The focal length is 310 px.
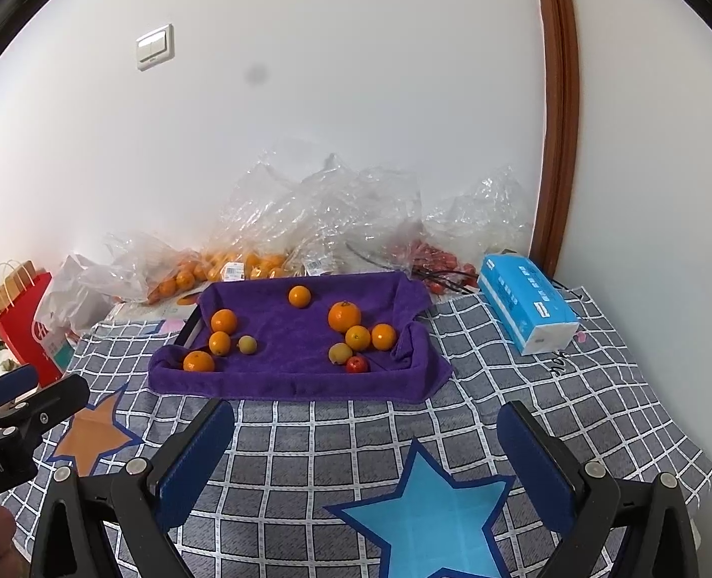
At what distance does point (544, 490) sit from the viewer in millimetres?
61

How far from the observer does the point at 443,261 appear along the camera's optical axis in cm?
50.9

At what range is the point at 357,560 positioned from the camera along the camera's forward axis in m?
0.174

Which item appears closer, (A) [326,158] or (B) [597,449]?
(B) [597,449]

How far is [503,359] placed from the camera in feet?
1.116

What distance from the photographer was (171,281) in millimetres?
533

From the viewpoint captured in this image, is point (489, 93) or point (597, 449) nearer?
point (597, 449)

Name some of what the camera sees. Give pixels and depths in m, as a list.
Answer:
- blue tissue pack (525, 302): 0.347 m
- purple towel-lined tray (300, 381): 0.313 m
- grey checked cloth (309, 453): 0.271 m

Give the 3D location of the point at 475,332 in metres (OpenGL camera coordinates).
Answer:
(0.159, -0.057, -0.390)

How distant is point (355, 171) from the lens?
552 millimetres

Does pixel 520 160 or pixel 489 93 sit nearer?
pixel 489 93

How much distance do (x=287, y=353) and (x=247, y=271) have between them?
206mm

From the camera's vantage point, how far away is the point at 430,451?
10.21 inches

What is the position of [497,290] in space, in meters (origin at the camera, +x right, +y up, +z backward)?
(0.198, 0.001, -0.403)

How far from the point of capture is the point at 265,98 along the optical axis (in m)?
0.471

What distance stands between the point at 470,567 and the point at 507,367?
235 mm

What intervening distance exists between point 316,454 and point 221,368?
17.8 centimetres

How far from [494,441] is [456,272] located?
0.298 meters
